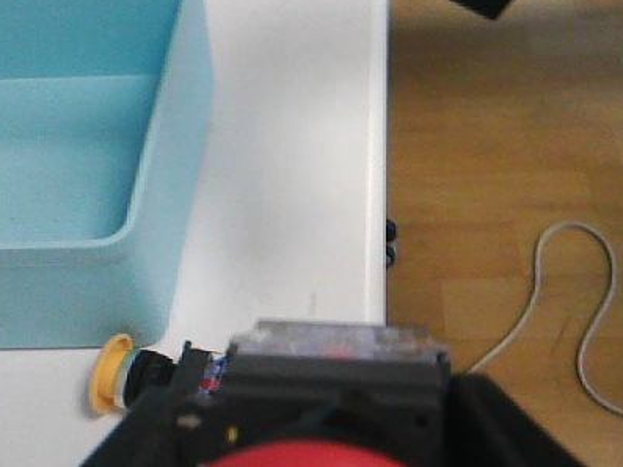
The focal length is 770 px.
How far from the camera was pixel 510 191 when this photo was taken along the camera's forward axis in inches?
59.30

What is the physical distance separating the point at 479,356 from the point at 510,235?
0.877 ft

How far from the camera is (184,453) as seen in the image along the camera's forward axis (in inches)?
4.20

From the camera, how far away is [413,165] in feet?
5.133

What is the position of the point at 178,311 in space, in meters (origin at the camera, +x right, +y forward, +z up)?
(-0.074, 0.431, -0.043)

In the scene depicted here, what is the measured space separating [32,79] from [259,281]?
0.255m

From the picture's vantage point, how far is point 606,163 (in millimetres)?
1530

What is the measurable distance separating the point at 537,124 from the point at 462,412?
62.73 inches

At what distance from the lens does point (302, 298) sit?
0.432m

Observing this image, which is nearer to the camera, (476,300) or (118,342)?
(118,342)

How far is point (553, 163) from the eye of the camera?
5.057ft

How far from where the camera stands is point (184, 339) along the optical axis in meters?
0.420

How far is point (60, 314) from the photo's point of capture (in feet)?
1.271

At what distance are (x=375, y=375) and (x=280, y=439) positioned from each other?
0.021m

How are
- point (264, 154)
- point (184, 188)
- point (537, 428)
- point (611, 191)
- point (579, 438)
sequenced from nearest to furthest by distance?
1. point (537, 428)
2. point (184, 188)
3. point (264, 154)
4. point (579, 438)
5. point (611, 191)

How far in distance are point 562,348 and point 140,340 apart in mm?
1027

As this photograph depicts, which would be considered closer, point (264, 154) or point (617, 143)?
point (264, 154)

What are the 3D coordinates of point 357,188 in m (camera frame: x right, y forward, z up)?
(0.028, 0.479, 0.028)

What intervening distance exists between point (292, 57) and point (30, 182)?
0.657 feet

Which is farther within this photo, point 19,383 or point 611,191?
point 611,191

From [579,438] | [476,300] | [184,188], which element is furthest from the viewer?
[476,300]

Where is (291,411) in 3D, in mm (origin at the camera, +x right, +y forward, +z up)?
(-3, 104, -24)

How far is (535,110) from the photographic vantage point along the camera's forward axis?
1.633 metres
